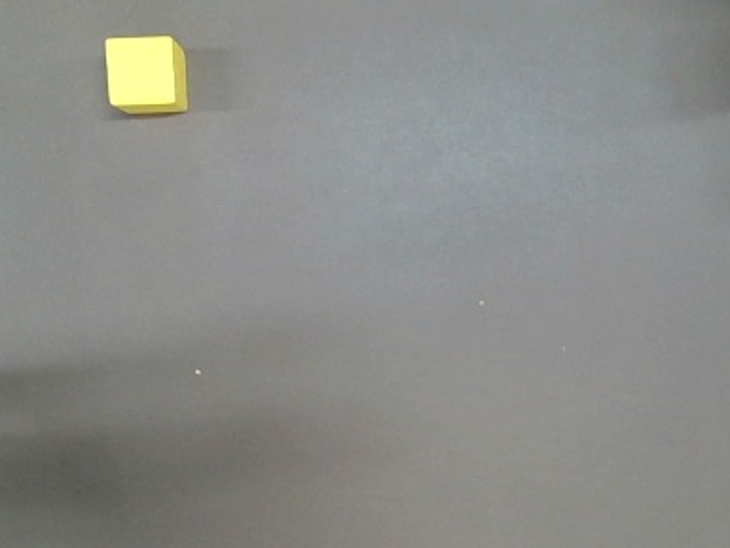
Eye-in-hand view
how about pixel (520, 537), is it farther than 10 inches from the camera Yes
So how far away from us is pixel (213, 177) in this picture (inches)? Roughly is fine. 24 inches
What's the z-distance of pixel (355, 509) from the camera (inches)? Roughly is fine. 25 inches
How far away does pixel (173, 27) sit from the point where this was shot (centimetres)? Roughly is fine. 59 centimetres
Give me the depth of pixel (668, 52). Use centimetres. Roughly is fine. 60 centimetres
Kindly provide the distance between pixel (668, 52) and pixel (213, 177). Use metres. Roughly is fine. 0.39 metres
